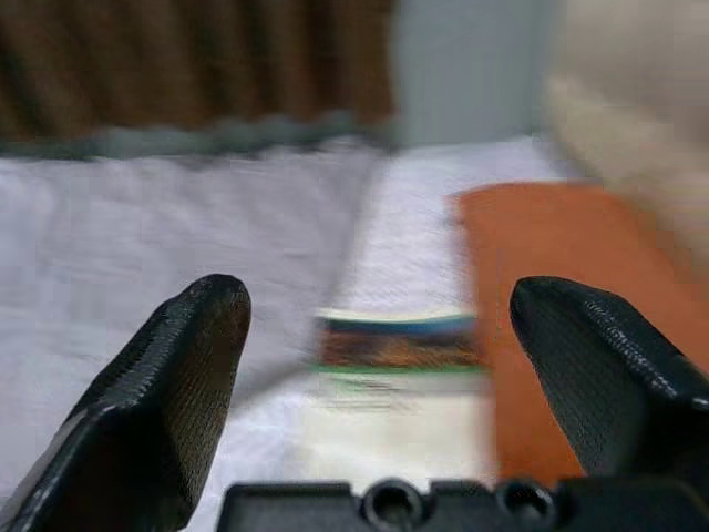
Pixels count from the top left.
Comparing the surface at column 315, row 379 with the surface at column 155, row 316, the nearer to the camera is the surface at column 155, row 316.
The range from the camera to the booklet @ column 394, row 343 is 20.5 inches.
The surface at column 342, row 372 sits 19.4 inches from the camera.
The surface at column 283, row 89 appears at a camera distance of 39.1 inches.
